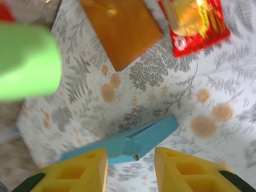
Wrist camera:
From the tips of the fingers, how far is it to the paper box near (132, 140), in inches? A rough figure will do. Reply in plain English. The paper box near (132, 140) is 4 in away.
